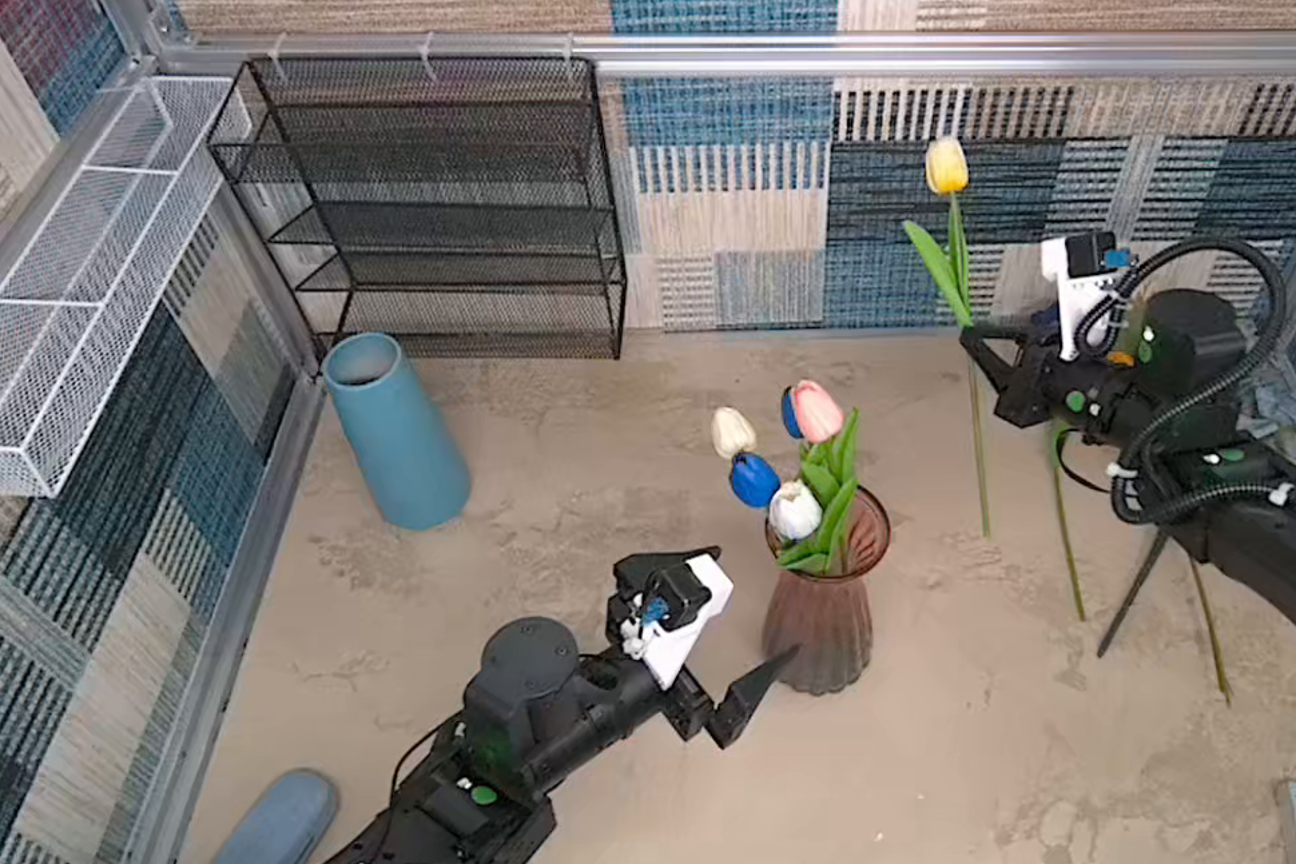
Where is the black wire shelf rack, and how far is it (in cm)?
(468, 206), 113.2 cm
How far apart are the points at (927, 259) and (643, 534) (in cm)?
42.5
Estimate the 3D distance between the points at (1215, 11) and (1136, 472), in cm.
55.9
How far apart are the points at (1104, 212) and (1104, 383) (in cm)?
50.7
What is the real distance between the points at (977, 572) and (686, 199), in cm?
51.6
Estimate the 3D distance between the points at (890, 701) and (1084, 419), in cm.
33.9
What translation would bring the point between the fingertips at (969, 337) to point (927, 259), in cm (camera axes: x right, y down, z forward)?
-4.1, -6.0, -3.4
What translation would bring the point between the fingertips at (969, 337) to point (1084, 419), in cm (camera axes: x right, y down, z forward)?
6.5, 7.2, -9.9
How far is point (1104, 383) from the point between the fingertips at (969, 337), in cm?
14.2
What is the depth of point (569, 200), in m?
1.14
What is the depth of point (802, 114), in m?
1.06
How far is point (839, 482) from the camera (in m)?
0.79
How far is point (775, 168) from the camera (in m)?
1.11
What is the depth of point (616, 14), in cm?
96.0
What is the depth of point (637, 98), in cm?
103.5
